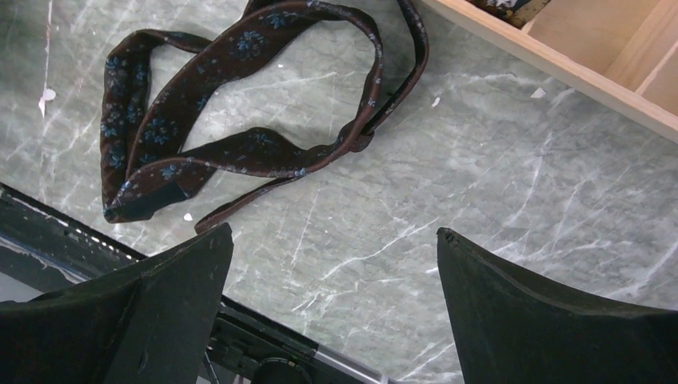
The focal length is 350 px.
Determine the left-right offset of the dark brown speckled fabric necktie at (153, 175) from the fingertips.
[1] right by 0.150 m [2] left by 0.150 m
2

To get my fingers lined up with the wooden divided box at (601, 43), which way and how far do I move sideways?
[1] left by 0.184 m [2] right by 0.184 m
2

